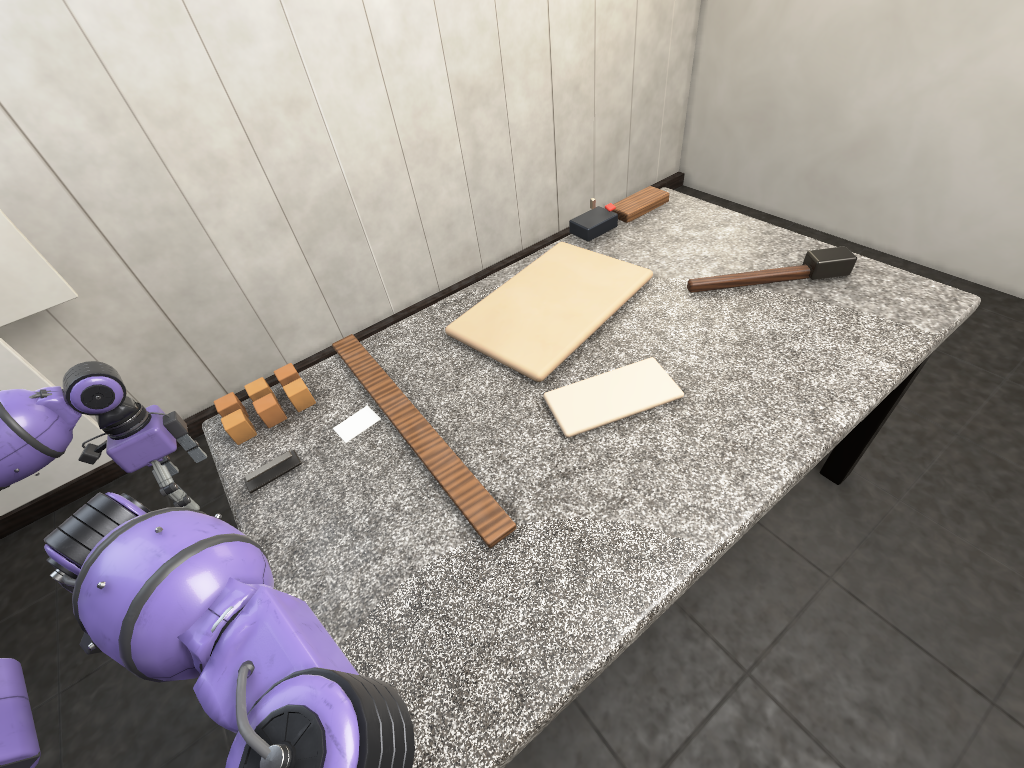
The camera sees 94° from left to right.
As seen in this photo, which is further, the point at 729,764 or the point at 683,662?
the point at 683,662

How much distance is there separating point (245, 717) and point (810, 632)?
151.2 cm

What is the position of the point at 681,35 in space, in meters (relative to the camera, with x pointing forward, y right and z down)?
(2.644, 0.931, -1.914)

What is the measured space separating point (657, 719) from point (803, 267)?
1.214m

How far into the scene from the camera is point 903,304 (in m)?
1.131

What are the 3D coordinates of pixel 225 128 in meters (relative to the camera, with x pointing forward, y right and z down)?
(1.656, -0.985, -0.878)

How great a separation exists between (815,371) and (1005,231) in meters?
1.931

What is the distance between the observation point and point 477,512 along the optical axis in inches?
33.74

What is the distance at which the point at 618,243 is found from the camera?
146.1cm

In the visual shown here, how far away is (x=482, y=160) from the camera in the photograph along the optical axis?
7.594ft

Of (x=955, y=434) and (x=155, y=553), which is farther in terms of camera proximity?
(x=955, y=434)

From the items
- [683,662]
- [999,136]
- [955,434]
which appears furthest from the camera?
[999,136]

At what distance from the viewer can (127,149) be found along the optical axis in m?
1.534

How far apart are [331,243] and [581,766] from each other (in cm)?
203.1

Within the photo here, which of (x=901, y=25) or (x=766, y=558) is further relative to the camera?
(x=901, y=25)

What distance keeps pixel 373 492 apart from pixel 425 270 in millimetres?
1717

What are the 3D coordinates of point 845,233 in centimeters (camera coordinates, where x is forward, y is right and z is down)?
(259.9, 180.0, -81.2)

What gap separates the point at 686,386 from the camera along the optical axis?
1031 mm

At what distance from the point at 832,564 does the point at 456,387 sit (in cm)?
126.4

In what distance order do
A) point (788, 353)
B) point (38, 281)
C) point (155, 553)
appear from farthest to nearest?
point (38, 281)
point (788, 353)
point (155, 553)

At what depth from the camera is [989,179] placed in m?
2.036

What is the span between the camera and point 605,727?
123.7 cm

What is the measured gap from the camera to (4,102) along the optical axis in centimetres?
133.2
